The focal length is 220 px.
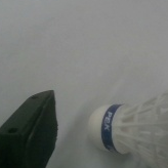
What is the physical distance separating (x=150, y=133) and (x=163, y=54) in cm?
10.7

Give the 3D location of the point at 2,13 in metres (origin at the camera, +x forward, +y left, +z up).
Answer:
(0.177, 0.061, 0.053)

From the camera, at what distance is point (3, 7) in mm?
181

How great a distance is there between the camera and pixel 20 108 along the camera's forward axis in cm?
8.6

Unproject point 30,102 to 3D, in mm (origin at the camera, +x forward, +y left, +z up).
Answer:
(90, 21, -8)

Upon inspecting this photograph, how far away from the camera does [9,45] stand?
16.2 centimetres

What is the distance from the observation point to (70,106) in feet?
0.47

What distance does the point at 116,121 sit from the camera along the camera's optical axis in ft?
0.33

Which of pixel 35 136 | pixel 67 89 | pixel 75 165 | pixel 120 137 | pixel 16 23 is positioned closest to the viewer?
pixel 35 136

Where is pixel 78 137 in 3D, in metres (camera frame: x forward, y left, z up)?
(0.131, 0.003, -0.032)

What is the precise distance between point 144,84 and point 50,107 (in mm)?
85

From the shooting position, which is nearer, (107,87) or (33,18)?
(107,87)

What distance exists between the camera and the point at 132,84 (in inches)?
6.11

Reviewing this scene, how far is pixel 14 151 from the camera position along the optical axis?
6.9 cm

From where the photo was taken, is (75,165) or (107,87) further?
(107,87)

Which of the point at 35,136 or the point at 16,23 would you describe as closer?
the point at 35,136

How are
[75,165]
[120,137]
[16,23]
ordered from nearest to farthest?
[120,137] → [75,165] → [16,23]

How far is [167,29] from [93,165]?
0.13m

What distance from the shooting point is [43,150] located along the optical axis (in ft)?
0.28

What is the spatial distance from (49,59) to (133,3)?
0.10 m

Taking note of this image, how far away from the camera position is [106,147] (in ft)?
0.40

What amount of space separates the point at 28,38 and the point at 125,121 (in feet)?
0.35

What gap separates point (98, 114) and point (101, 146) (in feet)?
0.06
